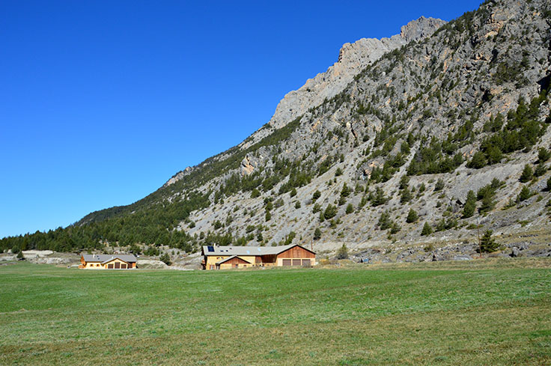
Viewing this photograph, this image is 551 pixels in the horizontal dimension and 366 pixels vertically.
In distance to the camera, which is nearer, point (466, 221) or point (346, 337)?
point (346, 337)

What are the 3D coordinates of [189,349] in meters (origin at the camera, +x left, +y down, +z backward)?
(3.86, 7.46, -16.23)

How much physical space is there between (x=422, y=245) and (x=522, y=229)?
1675 centimetres

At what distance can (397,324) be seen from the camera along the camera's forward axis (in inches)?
725

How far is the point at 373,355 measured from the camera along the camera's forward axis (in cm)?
1352

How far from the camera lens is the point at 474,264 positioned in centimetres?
4194

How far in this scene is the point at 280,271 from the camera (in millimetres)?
60844

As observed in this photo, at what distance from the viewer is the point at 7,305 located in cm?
3256

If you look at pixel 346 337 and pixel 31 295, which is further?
pixel 31 295

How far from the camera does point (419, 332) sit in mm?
16312

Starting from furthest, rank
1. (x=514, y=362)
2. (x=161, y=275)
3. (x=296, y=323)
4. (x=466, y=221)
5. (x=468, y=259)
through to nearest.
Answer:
(x=466, y=221)
(x=161, y=275)
(x=468, y=259)
(x=296, y=323)
(x=514, y=362)

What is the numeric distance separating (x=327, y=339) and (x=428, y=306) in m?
8.76

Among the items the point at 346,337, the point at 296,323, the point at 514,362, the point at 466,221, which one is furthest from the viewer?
the point at 466,221

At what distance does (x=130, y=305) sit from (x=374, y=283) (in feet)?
72.9

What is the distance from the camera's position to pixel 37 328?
73.1 ft

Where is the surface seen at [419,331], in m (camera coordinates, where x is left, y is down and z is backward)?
(-6.58, 6.77, -16.59)

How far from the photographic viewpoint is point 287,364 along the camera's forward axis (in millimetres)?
13352

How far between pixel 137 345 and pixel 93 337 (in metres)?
3.74

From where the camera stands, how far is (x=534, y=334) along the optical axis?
44.1ft

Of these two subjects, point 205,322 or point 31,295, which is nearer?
point 205,322

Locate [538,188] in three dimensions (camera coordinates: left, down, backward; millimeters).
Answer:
(-53983, 1229, -74562)

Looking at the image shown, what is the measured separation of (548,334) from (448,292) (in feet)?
41.4

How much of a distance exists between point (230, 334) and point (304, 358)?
6.25 meters
